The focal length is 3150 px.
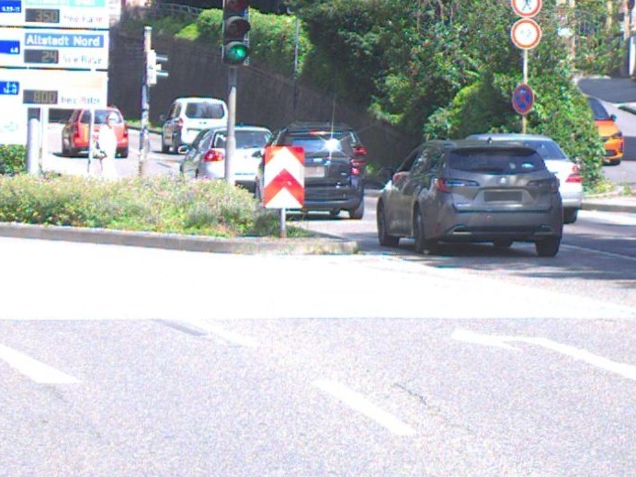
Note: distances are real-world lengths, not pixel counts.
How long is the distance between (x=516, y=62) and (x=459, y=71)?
23.3 feet

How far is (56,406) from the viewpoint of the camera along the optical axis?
16.7 m

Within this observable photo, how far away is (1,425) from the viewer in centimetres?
1567

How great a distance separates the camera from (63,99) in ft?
151

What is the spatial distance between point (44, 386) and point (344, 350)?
3.41 m

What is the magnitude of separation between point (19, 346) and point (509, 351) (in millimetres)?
3247

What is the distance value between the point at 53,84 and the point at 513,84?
19016 millimetres

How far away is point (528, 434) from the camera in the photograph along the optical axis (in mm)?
15360

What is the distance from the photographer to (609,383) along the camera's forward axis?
18.5m

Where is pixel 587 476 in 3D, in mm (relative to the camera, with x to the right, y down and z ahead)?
(1155, 1010, 13539)

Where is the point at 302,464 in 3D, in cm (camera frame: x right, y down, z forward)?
(-7, 100, 1404)

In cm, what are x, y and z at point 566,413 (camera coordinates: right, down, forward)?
(130, 91, 1649)

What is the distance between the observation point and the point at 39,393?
1742 centimetres

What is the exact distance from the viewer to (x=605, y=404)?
17101 mm

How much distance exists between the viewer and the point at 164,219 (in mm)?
41683

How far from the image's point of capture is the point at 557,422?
16021 millimetres

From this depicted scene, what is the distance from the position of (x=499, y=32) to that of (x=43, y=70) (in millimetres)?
26486
